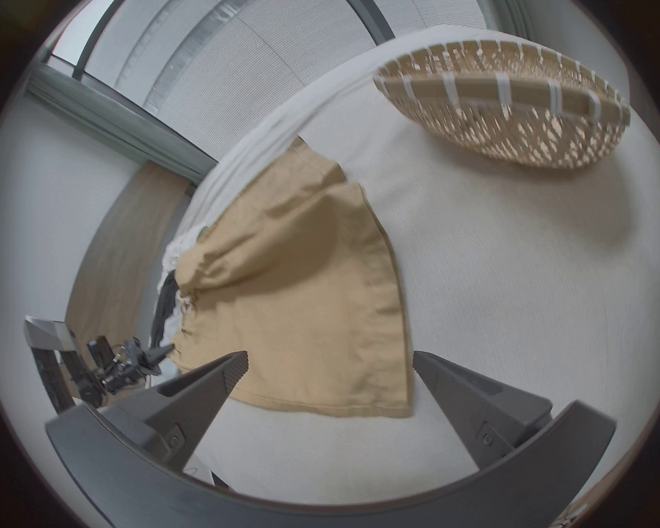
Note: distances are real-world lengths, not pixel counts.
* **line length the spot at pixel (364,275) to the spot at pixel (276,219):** 5.2 inches
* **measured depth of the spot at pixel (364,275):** 5.7 inches
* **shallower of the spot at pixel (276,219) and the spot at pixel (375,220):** The spot at pixel (375,220)
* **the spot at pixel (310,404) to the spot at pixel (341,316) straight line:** 3.3 inches
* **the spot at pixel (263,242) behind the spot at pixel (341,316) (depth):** 1.5 inches
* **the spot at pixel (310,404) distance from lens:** 5.1 inches
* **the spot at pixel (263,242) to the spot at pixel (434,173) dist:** 7.2 inches
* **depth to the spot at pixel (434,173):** 5.3 inches
